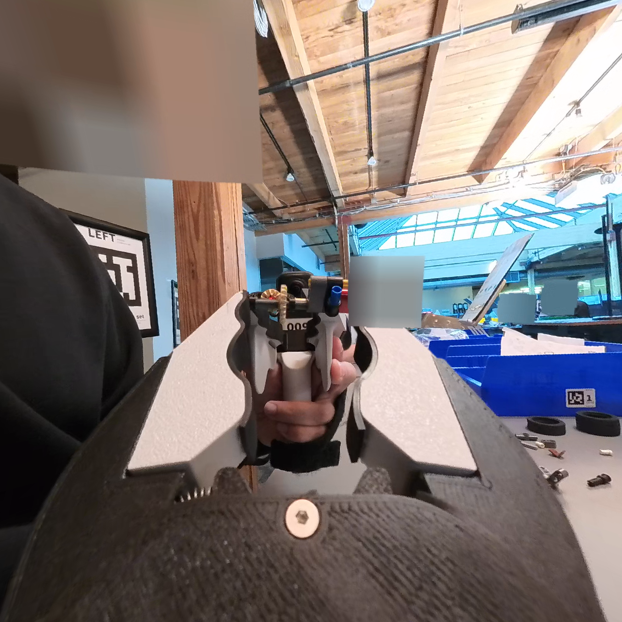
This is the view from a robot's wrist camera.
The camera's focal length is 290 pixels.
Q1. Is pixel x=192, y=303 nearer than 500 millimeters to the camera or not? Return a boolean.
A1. false

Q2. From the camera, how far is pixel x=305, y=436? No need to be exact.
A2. 23 centimeters

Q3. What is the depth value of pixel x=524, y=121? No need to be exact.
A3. 374 centimeters

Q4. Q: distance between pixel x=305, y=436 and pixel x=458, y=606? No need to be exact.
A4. 20 centimeters

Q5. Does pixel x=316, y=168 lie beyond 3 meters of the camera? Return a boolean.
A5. true

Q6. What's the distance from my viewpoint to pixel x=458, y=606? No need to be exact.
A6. 4 centimeters

